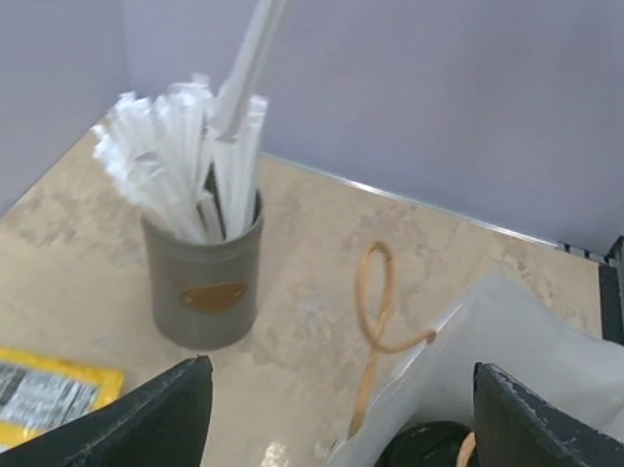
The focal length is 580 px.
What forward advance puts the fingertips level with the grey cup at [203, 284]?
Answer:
25.1cm.
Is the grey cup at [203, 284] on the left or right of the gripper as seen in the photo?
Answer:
Left.
